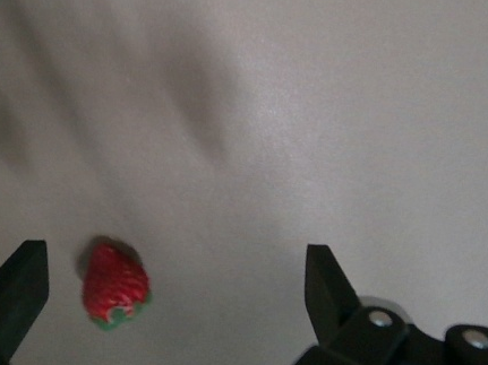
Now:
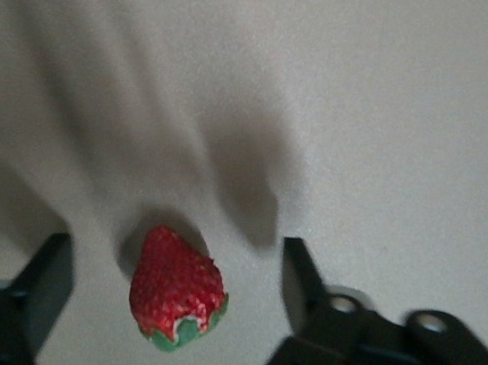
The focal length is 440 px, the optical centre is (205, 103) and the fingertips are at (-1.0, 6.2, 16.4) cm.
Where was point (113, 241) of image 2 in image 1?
[70, 258]
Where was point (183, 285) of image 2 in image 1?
[114, 286]
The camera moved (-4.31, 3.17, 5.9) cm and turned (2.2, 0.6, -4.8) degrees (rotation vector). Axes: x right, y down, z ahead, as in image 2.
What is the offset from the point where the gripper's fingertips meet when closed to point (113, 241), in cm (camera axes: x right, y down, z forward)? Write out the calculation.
Match in image 1: (70, 258)
Lens distortion: small
Without the rotation = (70, 258) rotated by (-2.2, -0.6, 4.8) degrees = (50, 265)
Shift in x = 50 − 113 = -63 px
Pixels from centre = 50 − 205 = -155 px
Depth = (focal length × move right − pixels from centre × move ahead) / shift = (440 × (-4.31) − (-155) × 5.9) / (-63) = (-1896.4 − (-914.5)) / (-63) = -981.9 / (-63) = 15.6 cm
Right of the camera = (x − centre x) × depth / focal length = (113 − 205) × 15.6 / 440 = -3.3 cm
Down from the camera = (y − centre y) × depth / focal length = (241 − 103) × 15.6 / 440 = 4.9 cm
From the fingertips = (right, down, depth) − fingertips = (-3.3, 4.9, 15.6) − (-1.0, 6.2, 16.4) = (-2.3, -1.3, -0.8) cm
Between the fingers? maybe
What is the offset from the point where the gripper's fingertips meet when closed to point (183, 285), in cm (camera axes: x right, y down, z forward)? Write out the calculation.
Match in image 1: (114, 286)
Lens distortion: small
Without the rotation = (114, 286) rotated by (-2.2, -0.6, 4.8) degrees = (92, 298)
Shift in x = 92 − 183 = -91 px
Pixels from centre = 92 − 205 = -113 px
Depth = (focal length × move right − pixels from centre × move ahead) / shift = (440 × (-4.31) − (-113) × 5.9) / (-91) = (-1896.4 − (-666.7)) / (-91) = -1229.7 / (-91) = 13.5 cm
Right of the camera = (x − centre x) × depth / focal length = (183 − 205) × 13.5 / 440 = -0.7 cm
Down from the camera = (y − centre y) × depth / focal length = (285 − 103) × 13.5 / 440 = 5.6 cm
From the fingertips = (right, down, depth) − fingertips = (-0.7, 5.6, 13.5) − (-1.0, 6.2, 16.4) = (0.3, -0.6, -2.9) cm
Between the fingers? maybe
